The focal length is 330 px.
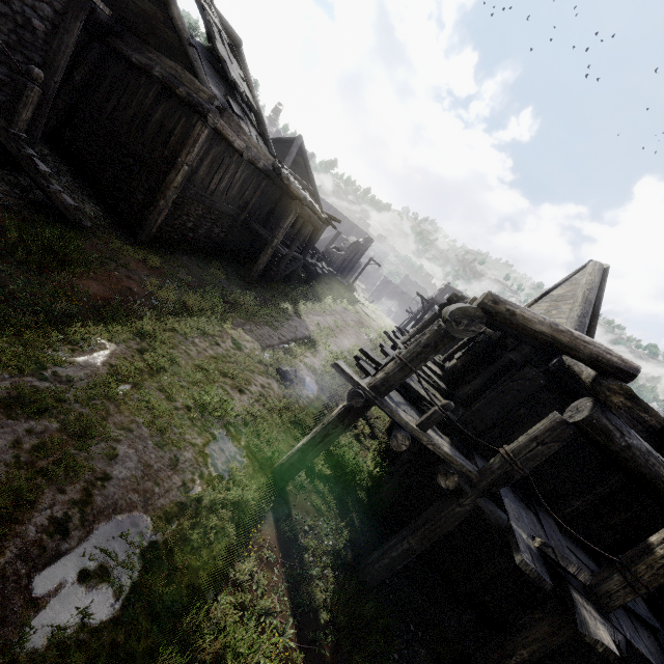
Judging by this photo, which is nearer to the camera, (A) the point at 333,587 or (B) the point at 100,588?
(B) the point at 100,588

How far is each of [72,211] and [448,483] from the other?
37.5 ft

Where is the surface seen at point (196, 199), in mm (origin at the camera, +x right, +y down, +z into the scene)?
(-5247, -5127, 12867)

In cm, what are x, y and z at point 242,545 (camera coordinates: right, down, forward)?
(-143, 340, 529)

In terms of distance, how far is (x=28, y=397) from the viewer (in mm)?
4590

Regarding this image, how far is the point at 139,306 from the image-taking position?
334 inches

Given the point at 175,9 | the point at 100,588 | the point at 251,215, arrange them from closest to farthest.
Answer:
the point at 100,588 < the point at 175,9 < the point at 251,215

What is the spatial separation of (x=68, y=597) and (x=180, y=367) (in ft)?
15.2

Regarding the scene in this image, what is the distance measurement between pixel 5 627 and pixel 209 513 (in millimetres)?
2397

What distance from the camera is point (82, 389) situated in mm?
5184

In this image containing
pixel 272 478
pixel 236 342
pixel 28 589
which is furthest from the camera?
pixel 236 342

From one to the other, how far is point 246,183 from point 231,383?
10.5 meters

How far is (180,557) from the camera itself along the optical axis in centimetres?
414

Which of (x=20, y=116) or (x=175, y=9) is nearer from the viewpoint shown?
(x=20, y=116)

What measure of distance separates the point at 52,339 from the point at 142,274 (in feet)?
17.0

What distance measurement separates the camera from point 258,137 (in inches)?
572

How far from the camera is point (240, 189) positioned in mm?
14891

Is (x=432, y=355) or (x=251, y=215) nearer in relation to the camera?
(x=432, y=355)

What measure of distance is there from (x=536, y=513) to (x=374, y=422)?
641 cm

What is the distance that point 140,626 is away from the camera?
3453mm

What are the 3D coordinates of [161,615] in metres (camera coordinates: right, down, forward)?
(-1.88, 3.12, 3.65)

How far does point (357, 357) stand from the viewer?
8281 mm

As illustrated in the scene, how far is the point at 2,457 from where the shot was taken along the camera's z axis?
384 centimetres
